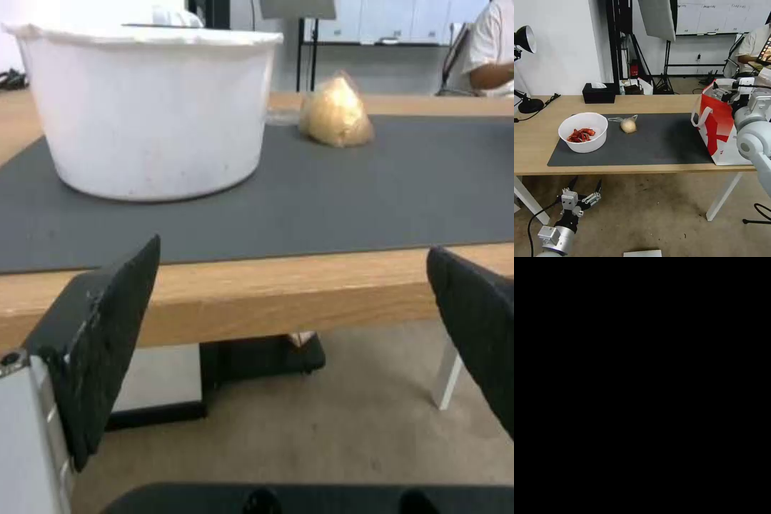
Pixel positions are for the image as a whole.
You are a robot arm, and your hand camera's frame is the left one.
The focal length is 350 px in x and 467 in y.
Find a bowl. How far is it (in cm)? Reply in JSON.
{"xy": [145, 121], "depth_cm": 24.9}
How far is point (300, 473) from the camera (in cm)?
99.7
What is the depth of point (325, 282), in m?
0.22
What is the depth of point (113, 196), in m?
0.28
